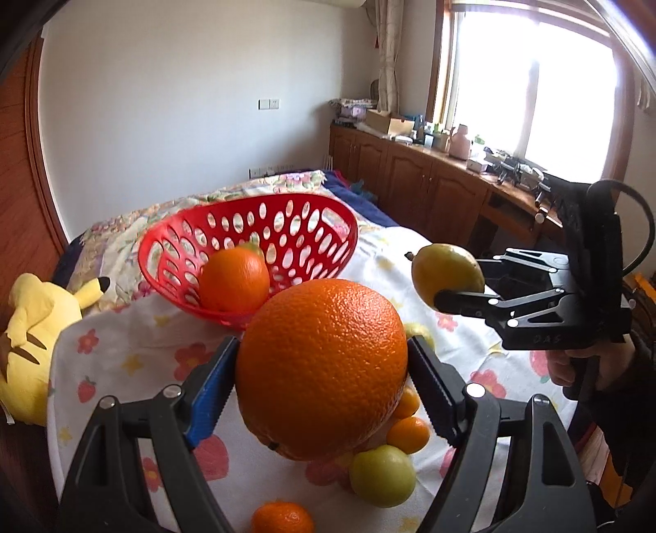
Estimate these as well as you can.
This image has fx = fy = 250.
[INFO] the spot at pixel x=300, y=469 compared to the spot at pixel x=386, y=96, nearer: The spot at pixel x=300, y=469.
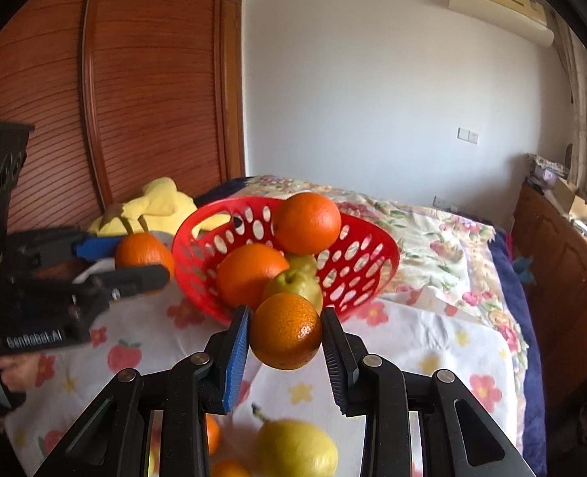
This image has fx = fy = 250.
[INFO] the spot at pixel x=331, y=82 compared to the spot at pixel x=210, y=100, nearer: The spot at pixel x=210, y=100.
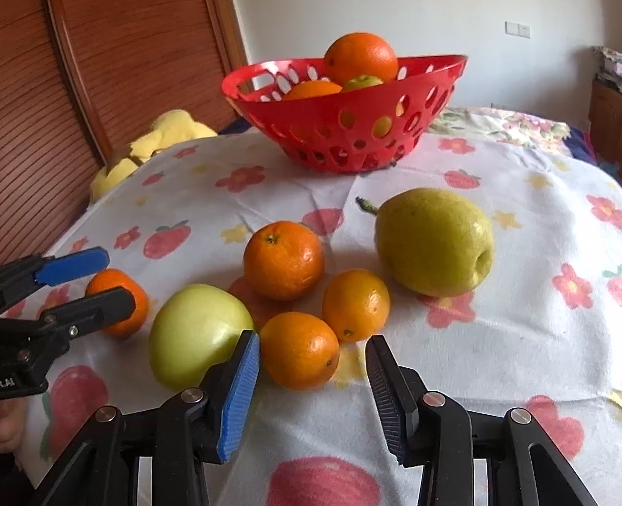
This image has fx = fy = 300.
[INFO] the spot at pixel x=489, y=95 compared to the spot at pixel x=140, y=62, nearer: The spot at pixel x=140, y=62.
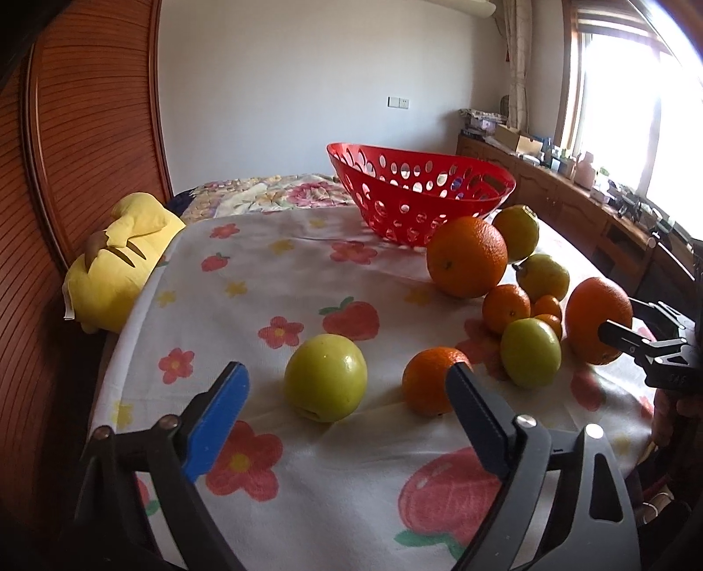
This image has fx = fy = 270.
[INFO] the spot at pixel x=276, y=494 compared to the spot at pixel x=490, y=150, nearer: The spot at pixel x=276, y=494.
